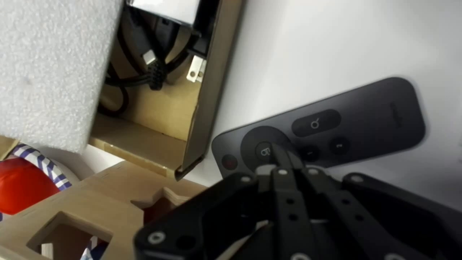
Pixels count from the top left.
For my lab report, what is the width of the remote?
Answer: 4.7cm
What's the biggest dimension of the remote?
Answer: 14.4cm
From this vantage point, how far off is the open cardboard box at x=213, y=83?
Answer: 18.0cm
